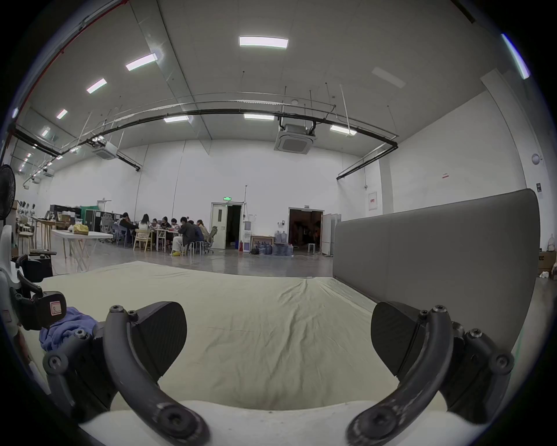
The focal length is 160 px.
> Estimate the camera's range to the surface at (148, 256). In feet, please. Digits only.
11.6
> Estimate the distance that separates the surface at (255, 285) and the surface at (149, 206). In feet, please. Digits only.
27.4
> What is the distance between the camera and the surface at (255, 285) in feet? Digits only.
3.7
> Tell me which of the surface at (168, 280) and the surface at (357, 345) is more distant from the lens.
surface at (168, 280)
> Looking at this photo, what's the depth of the surface at (149, 206) in feet? Digits only.
21.4
> Next, the distance between the surface at (367, 103) and the surface at (148, 256). In feet, please. Digits only.
27.3
